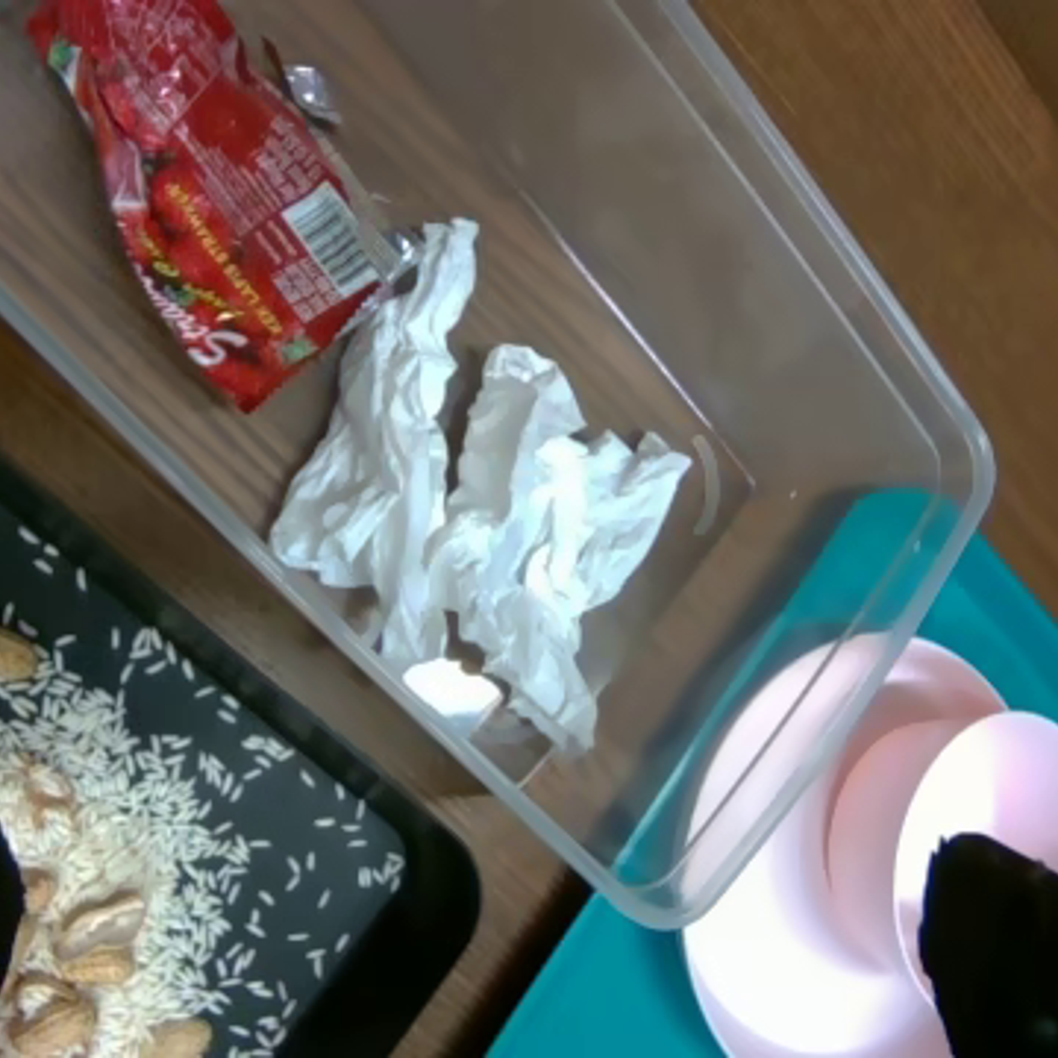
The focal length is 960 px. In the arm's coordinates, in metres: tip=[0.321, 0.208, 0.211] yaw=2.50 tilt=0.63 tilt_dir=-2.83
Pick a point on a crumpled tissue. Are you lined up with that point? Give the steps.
Crumpled tissue: at (486, 530)
Where the gripper would land, going straight down: (192, 667)
Offset right in the image ≈ 0.089 m
Offset up in the image ≈ 0.044 m
Image right, in the arm's axes = (cos(yaw), sin(yaw)) = (cos(2.50), sin(2.50)) = (-0.801, 0.598)
Image up, in the arm's axes = (-sin(yaw), cos(yaw)) = (-0.598, -0.801)
Move = offset right × image right + offset up × image up = 0.089 × (-0.801, 0.598) + 0.044 × (-0.598, -0.801) = (-0.098, 0.018) m
Goal = tip + move = (0.321, 0.208) + (-0.098, 0.018) = (0.223, 0.226) m
Length of the move = √((-0.098)² + 0.018²) = 0.100 m
Lined up (within 0.02 m)? 0.100 ≥ 0.02, so no
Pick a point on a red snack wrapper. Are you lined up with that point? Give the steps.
Red snack wrapper: at (213, 218)
Where the gripper would land, going straight down: (192, 667)
Offset right in the image ≈ 0.000 m
Offset up in the image ≈ 0.134 m
Image right, in the arm's axes = (cos(yaw), sin(yaw)) = (cos(2.50), sin(2.50)) = (-0.801, 0.598)
Image up, in the arm's axes = (-sin(yaw), cos(yaw)) = (-0.598, -0.801)
Move = offset right × image right + offset up × image up = 0.000 × (-0.801, 0.598) + 0.134 × (-0.598, -0.801) = (-0.080, -0.107) m
Goal = tip + move = (0.321, 0.208) + (-0.080, -0.107) = (0.241, 0.101) m
Length of the move = √((-0.080)² + (-0.107)²) = 0.134 m
Lined up (within 0.02 m)? 0.134 ≥ 0.02, so no
